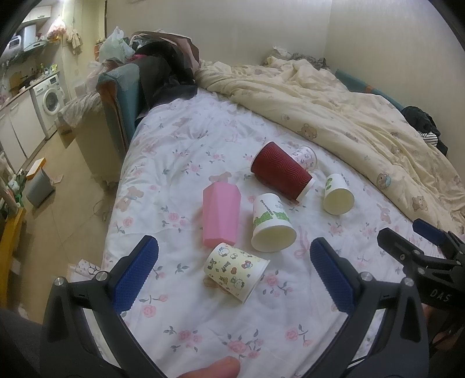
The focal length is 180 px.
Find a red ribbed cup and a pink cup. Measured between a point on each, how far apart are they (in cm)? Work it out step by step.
Red ribbed cup: pixel (273, 167), depth: about 35.9 cm
Pink cup: pixel (221, 197), depth: about 28.3 cm
Gap in the image plane: about 11.5 cm
Depth gap = 35.9 - 28.3 = 7.6 cm
Distance = sqrt(gap in the image plane^2 + depth gap^2) = sqrt(11.5^2 + 7.6^2) = 13.8 cm
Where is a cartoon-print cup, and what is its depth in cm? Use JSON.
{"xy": [238, 271], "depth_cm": 20.0}
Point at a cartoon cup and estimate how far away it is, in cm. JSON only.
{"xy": [339, 200], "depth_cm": 33.0}
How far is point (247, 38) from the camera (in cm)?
112.8
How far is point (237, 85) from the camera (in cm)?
69.1
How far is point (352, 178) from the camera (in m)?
0.42
